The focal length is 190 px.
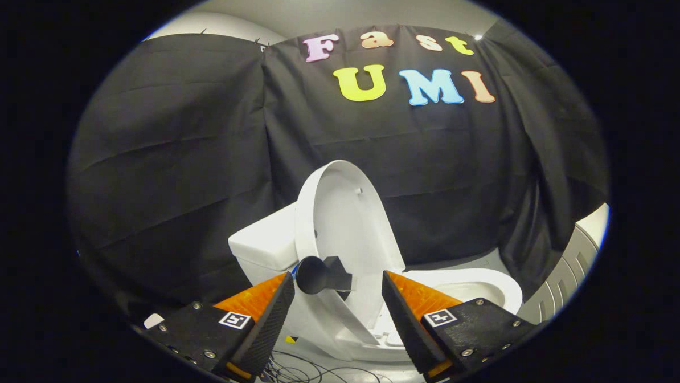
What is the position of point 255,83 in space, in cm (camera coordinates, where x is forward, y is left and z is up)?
(95.9, 56.3, 83.7)

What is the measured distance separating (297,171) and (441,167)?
84.0cm

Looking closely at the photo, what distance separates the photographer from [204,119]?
696 mm

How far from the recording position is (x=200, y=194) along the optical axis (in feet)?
2.254

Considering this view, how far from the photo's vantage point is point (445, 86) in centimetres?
88.4

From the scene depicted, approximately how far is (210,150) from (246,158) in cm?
22.4

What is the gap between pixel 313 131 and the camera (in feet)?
3.420

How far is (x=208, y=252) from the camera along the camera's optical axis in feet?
2.172

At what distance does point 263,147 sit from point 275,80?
557mm

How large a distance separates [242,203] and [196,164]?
346mm

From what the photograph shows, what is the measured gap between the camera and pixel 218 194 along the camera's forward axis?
2.530ft

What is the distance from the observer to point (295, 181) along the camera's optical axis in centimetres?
105.6

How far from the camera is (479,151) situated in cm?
89.3

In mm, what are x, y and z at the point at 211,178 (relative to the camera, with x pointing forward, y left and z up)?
(747, 619, 76)

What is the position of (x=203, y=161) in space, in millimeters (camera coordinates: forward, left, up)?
(710, 652, 173)

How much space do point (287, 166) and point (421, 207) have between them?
823mm

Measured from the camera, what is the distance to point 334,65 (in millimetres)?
1012

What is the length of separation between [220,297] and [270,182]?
806mm
